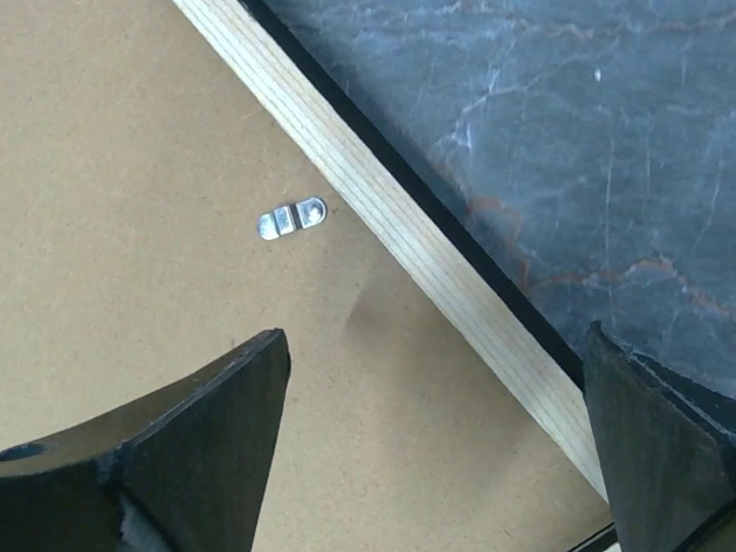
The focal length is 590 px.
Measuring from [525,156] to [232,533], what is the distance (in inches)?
4.47

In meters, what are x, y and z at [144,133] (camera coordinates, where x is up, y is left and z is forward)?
(0.045, 0.070, 0.197)

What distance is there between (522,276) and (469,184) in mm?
30

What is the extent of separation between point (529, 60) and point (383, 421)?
111 mm

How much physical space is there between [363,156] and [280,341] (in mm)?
55

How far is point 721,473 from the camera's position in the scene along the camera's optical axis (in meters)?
0.07

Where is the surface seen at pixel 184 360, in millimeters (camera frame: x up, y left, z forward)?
(-28, 59, 203)

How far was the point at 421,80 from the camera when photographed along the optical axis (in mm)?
166

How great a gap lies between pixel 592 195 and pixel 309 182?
0.08 meters

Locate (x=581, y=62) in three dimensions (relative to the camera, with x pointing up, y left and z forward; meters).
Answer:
(0.056, -0.056, 0.148)

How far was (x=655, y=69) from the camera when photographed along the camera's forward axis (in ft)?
0.46

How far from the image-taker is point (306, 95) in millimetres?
166

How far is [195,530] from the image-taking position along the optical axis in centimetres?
9.6

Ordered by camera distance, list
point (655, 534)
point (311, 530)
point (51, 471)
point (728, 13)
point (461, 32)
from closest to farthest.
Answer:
point (51, 471) < point (655, 534) < point (728, 13) < point (461, 32) < point (311, 530)

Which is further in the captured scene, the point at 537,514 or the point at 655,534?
the point at 537,514

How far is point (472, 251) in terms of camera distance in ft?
0.53

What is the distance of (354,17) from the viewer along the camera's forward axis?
17.1 cm

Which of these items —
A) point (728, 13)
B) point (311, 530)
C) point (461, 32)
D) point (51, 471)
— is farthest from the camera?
point (311, 530)

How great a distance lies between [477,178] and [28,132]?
0.514 feet

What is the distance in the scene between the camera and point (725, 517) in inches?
2.74

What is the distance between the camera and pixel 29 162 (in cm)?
21.8

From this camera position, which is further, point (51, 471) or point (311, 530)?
point (311, 530)

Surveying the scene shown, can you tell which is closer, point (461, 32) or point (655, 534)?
point (655, 534)
